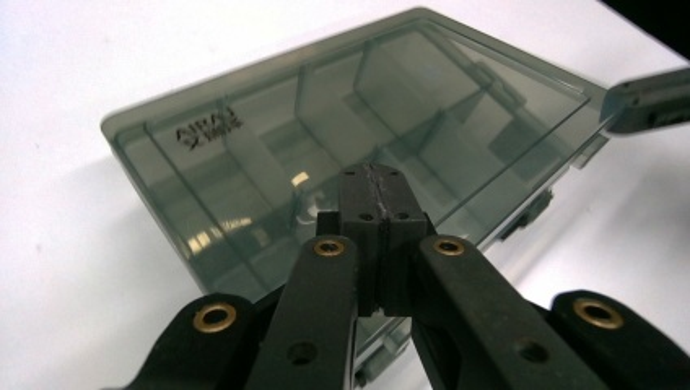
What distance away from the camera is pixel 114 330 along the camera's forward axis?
146mm

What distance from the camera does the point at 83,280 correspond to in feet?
0.50

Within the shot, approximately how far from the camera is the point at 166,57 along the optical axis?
225 millimetres

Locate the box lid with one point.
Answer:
[358, 104]

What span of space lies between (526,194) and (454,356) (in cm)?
13.0

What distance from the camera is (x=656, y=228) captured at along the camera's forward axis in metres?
0.24

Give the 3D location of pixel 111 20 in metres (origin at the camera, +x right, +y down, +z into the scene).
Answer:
(-0.154, -0.115, 0.230)

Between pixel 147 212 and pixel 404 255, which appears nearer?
pixel 404 255

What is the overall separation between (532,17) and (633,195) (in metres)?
0.20

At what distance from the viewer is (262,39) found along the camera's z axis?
0.823 feet

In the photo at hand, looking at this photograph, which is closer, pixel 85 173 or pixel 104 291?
pixel 104 291

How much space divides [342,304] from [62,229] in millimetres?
164

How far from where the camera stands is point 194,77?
0.22 metres

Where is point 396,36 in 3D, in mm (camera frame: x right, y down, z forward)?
(32, -101, 223)

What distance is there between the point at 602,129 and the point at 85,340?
263 mm

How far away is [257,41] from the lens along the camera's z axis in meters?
0.25

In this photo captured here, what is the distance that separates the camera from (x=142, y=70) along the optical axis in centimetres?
21.5

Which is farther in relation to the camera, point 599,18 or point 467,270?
point 599,18
